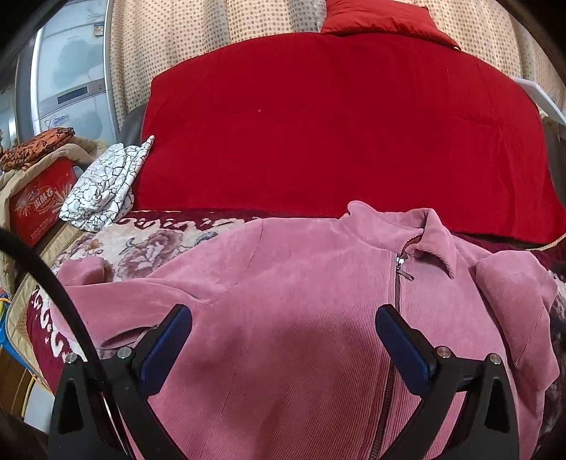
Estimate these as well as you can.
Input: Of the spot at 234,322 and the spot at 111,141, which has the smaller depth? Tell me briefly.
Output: It looks like the spot at 234,322 is nearer.
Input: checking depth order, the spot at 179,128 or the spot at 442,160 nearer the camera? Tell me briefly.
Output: The spot at 442,160, I think.
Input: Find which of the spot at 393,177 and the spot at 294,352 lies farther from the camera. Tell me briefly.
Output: The spot at 393,177 sits farther back.
